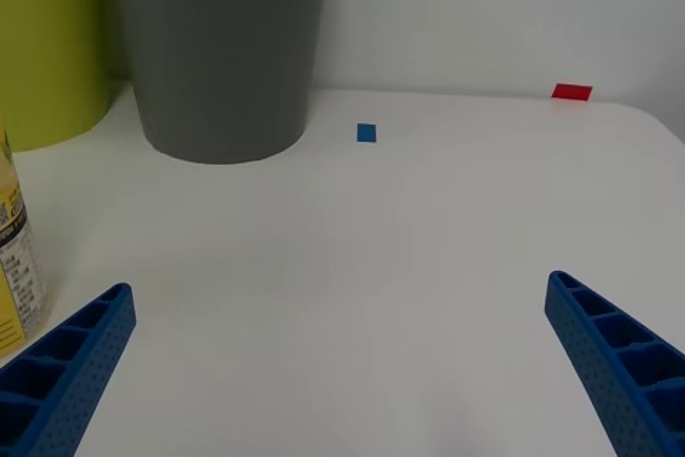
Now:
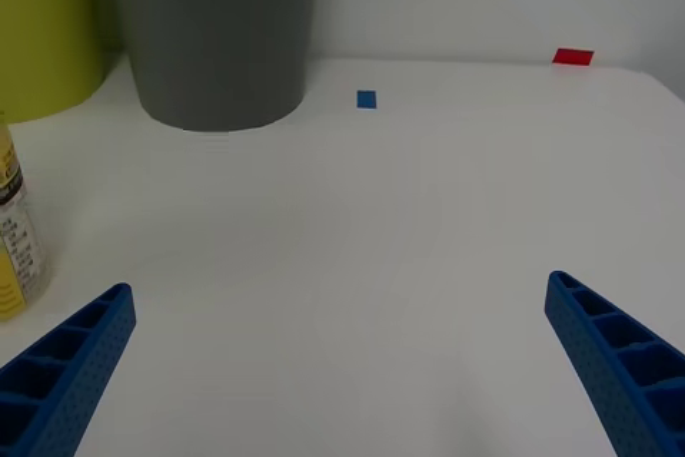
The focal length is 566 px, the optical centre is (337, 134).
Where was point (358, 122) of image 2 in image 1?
[357, 154]
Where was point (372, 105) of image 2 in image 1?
[372, 139]
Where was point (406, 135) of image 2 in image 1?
[405, 170]
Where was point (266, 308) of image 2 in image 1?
[262, 347]
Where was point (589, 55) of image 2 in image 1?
[588, 90]
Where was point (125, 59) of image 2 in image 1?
[130, 90]
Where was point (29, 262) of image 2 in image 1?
[30, 298]
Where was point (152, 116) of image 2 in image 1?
[155, 147]
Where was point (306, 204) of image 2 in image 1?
[305, 239]
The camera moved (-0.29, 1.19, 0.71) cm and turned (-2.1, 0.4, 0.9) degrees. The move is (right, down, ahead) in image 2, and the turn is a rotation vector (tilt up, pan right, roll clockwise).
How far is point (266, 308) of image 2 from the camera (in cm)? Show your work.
Match in image 1: (262, 347)
Lens distortion: small
With the camera's turn undone = (262, 347) rotated by (2.1, -0.4, -0.9) degrees = (262, 325)
Disparity in y = 325 - 308 = 17 px
Pixels from centre = 325 - 134 = 191 px
Depth = (focal length · move down - pixels from centre · move ahead) / disparity = (566 · 1.19 - 191 · 0.71) / 17 = (673.54 - 135.61) / 17 = 537.93 / 17 = 31.6 cm
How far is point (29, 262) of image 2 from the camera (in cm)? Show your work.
Match in image 1: (30, 298)
Lens distortion: small
With the camera's turn undone = (30, 298) rotated by (2.1, -0.4, -0.9) degrees = (30, 281)
Disparity in y = 281 - 262 = 19 px
Pixels from centre = 281 - 134 = 147 px
Depth = (focal length · move down - pixels from centre · move ahead) / disparity = (566 · 1.19 - 147 · 0.71) / 19 = (673.54 - 104.37) / 19 = 569.17 / 19 = 30.0 cm
